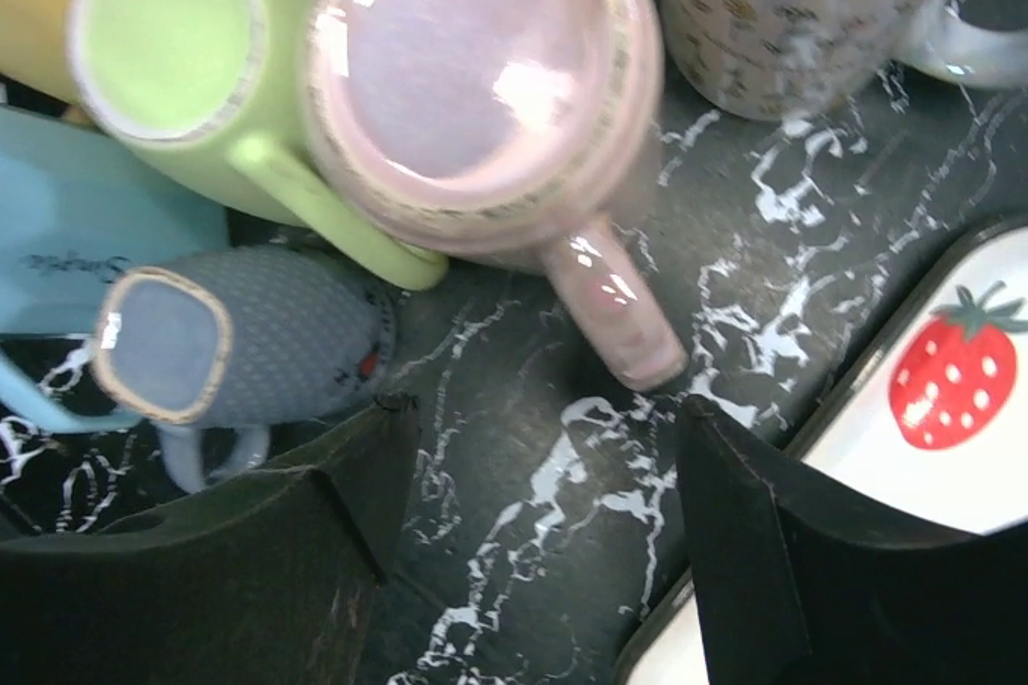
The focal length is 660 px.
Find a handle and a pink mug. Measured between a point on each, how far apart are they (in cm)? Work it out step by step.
Handle: pixel (604, 291), depth ≈ 15.8 cm
Pink mug: pixel (483, 85), depth ≈ 14.3 cm
Gap across the image ≈ 5.2 cm
Depth gap = 15.8 − 14.3 = 1.5 cm
Distance = √(gap across the image² + depth gap²) = √(5.2² + 1.5²) = 5.4 cm
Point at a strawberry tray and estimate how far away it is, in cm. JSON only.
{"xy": [1021, 399], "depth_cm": 23.4}
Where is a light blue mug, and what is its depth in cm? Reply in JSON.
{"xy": [61, 213], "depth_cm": 20.0}
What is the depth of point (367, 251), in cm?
20.3
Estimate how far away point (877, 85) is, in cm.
23.9
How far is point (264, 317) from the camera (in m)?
0.193
